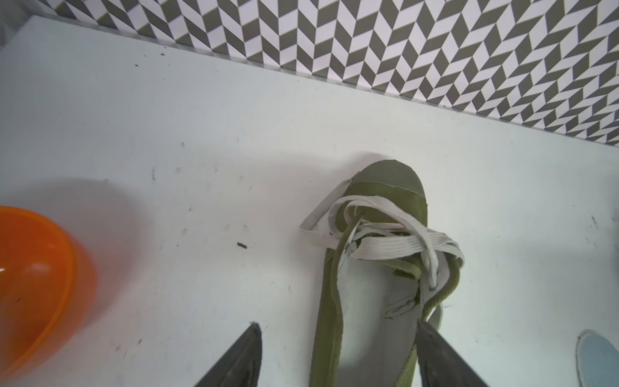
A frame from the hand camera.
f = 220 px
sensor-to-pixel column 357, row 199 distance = 182 millimeters
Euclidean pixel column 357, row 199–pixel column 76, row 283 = 208 millimeters
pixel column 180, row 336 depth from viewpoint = 185 millimeters
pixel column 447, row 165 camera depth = 326 millimeters
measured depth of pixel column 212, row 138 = 268 millimeters
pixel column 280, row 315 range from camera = 205 millimeters
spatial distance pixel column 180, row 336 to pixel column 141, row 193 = 139 millimeters
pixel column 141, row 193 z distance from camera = 225 millimeters
